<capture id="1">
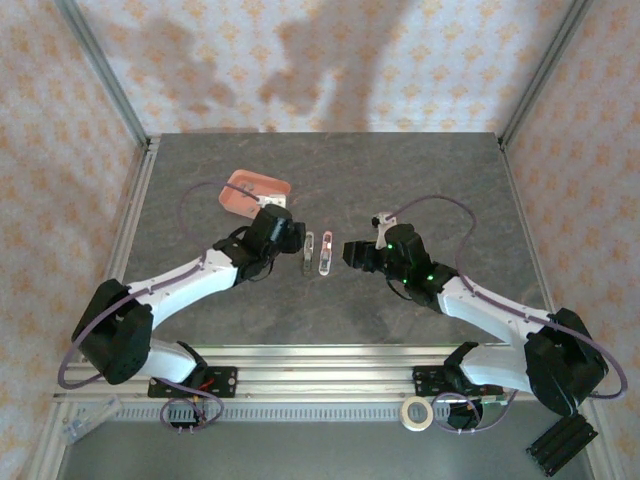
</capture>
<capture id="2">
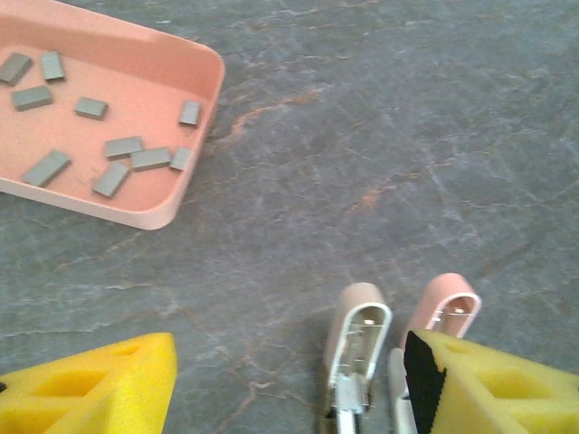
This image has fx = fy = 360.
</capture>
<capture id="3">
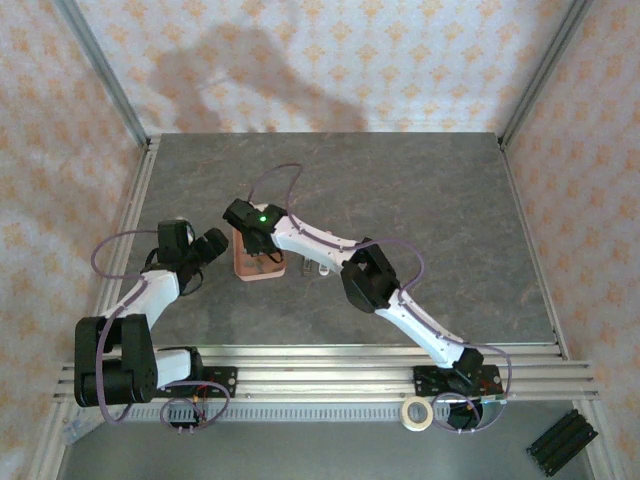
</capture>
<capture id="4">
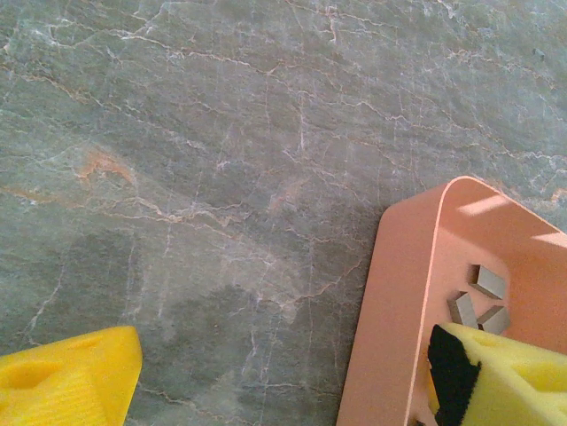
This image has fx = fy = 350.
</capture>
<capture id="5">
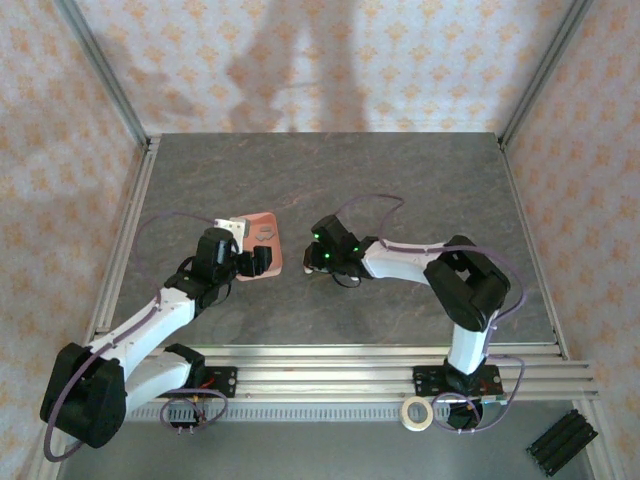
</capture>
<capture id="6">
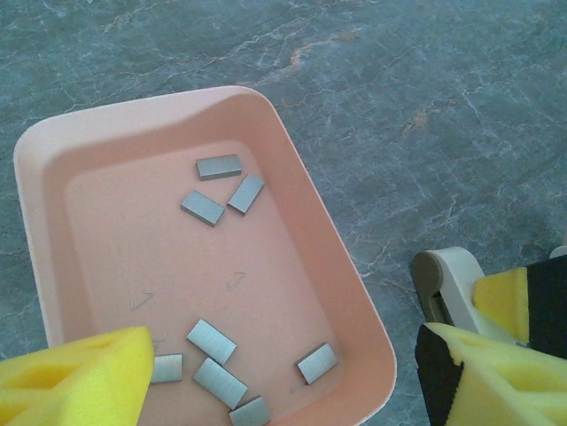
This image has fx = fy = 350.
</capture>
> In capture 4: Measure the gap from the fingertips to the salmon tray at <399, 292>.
7.2 cm
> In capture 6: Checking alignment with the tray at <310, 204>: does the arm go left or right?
right
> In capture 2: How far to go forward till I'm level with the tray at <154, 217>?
11.5 cm
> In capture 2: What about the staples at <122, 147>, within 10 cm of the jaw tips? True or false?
false
